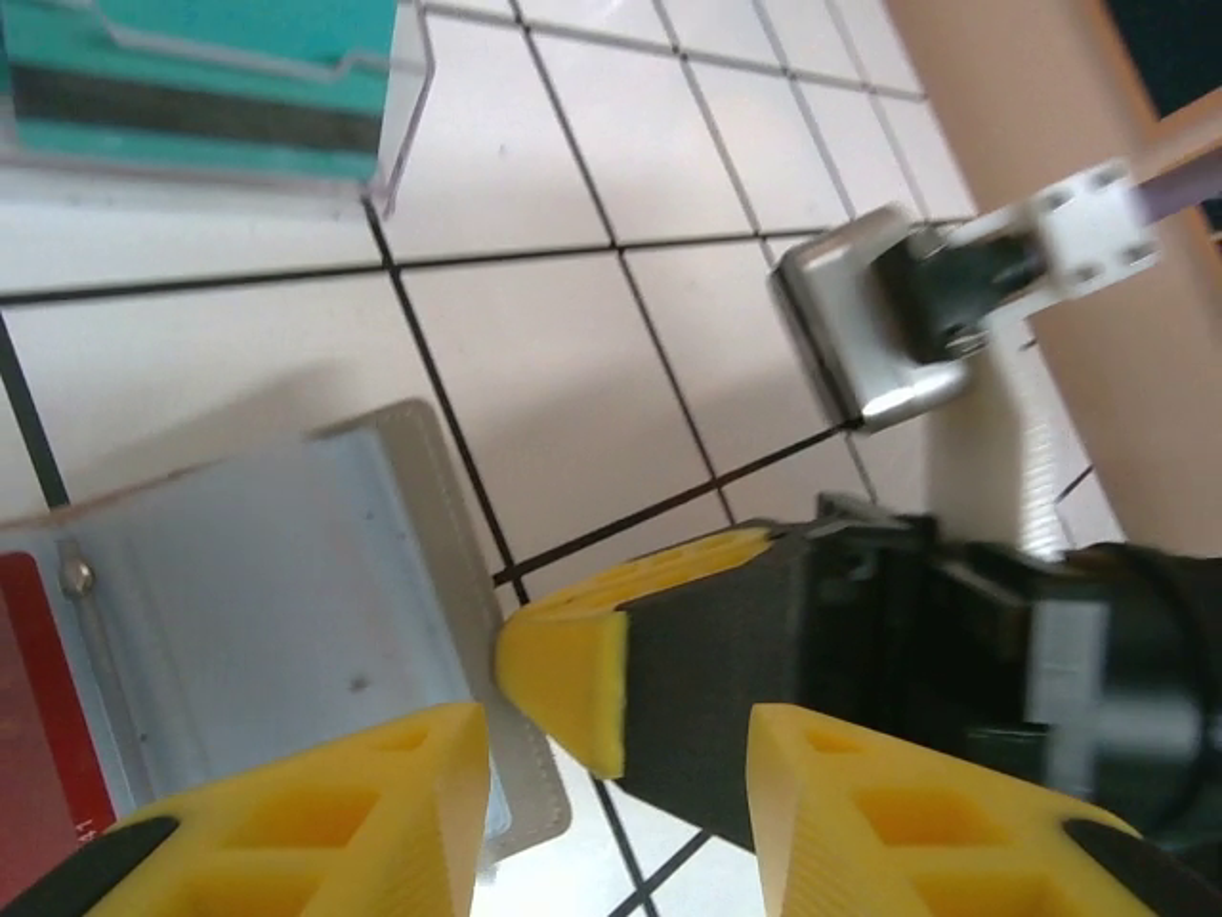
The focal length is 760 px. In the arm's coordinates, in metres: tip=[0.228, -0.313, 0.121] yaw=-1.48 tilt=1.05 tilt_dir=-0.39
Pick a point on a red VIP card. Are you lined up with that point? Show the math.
Red VIP card: at (52, 791)
Where the gripper would land if lowered straight down: (311, 762)
Offset right in the image ≈ -0.051 m
Offset up in the image ≈ -0.006 m
Image right, in the arm's axes = (cos(yaw), sin(yaw)) = (cos(-1.48), sin(-1.48)) = (0.091, -0.996)
Image up, in the arm's axes = (-sin(yaw), cos(yaw)) = (0.996, 0.091)
Move = offset right × image right + offset up × image up = -0.051 × (0.091, -0.996) + (-0.006) × (0.996, 0.091) = (-0.011, 0.050) m
New position = tip + move = (0.228, -0.313) + (-0.011, 0.050) = (0.217, -0.263) m
Distance to move = √((-0.011)² + 0.050²) = 0.051 m
Lined up (within 0.02 m)? 0.051 ≥ 0.02, so no
